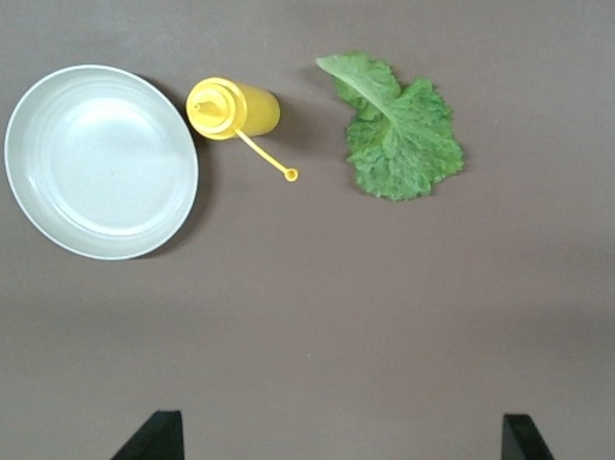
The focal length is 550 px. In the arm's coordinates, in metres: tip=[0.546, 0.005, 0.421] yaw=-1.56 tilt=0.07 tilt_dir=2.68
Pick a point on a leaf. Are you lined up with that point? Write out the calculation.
Leaf: at (403, 148)
Going straight down, the gripper lands at: (381, 215)
Gap right in the picture ≈ 0.023 m
Gap up in the picture ≈ 0.071 m
Picture right, in the arm's axes = (cos(yaw), sin(yaw)) = (cos(-1.56), sin(-1.56)) = (0.011, -1.000)
Picture up, in the arm's axes = (-sin(yaw), cos(yaw)) = (1.000, 0.011)
Move = gap right × picture right + gap up × picture up = 0.023 × (0.011, -1.000) + 0.071 × (1.000, 0.011) = (0.071, -0.022) m
New position = tip + move = (0.546, 0.005) + (0.071, -0.022) = (0.617, -0.017) m
Distance to move = √(0.071² + (-0.022)²) = 0.074 m
Lined up (within 0.02 m)? 0.074 ≥ 0.02, so no
